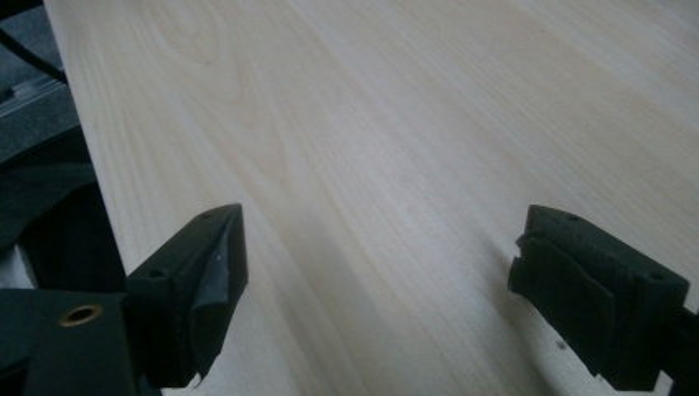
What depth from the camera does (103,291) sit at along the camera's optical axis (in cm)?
22.3

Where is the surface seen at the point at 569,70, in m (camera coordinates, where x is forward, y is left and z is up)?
(0.139, -0.086, 0.050)

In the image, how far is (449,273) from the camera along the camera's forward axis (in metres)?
0.110

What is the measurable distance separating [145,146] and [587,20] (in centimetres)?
19.1

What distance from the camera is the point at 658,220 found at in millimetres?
110

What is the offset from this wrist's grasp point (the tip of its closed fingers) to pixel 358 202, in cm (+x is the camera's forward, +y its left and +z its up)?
(1.2, 0.5, 0.5)

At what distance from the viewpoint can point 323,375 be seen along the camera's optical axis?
0.334 feet

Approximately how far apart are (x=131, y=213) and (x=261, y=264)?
0.057m

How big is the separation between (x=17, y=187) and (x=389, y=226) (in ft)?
1.012

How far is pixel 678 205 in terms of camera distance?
11.1 cm

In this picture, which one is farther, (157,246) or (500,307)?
(157,246)

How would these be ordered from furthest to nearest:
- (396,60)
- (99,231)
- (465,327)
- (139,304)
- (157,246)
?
(99,231), (396,60), (157,246), (465,327), (139,304)

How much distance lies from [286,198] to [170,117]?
67mm

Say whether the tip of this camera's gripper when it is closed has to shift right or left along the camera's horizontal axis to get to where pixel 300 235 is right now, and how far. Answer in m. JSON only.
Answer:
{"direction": "left", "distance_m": 0.025}

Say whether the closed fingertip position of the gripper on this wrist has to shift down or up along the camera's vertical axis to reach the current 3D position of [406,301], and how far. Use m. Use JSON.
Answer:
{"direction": "down", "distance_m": 0.025}

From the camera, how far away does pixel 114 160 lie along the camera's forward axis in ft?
0.475

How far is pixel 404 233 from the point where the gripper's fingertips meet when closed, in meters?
0.012

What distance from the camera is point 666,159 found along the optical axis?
0.388ft

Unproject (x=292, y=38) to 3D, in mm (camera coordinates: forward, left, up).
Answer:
(165, 26, 73)

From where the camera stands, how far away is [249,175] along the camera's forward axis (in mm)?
135

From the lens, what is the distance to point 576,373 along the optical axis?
95 millimetres

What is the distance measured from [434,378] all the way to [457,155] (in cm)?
7.3

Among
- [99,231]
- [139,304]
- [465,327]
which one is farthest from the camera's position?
[99,231]

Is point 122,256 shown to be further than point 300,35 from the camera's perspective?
No

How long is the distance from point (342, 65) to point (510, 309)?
0.114 meters

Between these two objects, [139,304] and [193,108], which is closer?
[139,304]

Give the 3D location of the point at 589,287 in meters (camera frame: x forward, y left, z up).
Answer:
(0.067, -0.045, -0.017)
